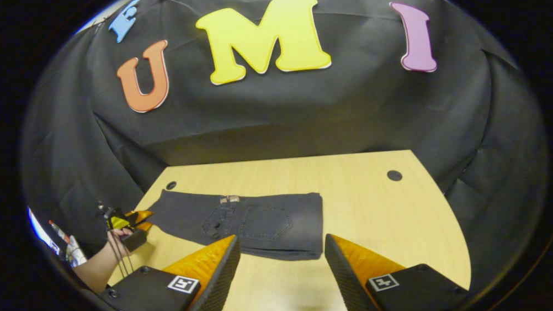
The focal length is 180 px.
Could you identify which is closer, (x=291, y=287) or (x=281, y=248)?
(x=291, y=287)

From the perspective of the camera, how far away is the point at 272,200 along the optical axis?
49.0cm

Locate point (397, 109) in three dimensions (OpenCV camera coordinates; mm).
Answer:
(401, -183, 483)

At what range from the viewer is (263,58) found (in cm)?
44.2

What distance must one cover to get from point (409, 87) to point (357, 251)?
59.3 centimetres

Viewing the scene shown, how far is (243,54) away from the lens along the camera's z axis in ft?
1.440

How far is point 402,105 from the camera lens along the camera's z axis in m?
0.471

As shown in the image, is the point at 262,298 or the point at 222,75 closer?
the point at 262,298

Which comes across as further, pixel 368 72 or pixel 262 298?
pixel 368 72

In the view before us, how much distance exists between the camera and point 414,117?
49.1 cm

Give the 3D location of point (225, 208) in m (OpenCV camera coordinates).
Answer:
(-0.152, 0.175, 0.489)

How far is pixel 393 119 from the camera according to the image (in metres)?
0.512

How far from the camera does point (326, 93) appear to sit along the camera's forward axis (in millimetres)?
480

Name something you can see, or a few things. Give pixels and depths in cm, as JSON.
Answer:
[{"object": "wooden table", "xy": [369, 200], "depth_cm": 44.1}, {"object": "tabletop", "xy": [394, 175], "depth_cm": 49.8}, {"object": "dark jeans", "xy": [258, 220], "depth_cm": 42.9}]

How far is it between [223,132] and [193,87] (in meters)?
0.212

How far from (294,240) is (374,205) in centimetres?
24.6

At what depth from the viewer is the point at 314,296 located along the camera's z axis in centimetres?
24.6

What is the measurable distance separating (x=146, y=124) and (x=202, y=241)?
1.909 feet
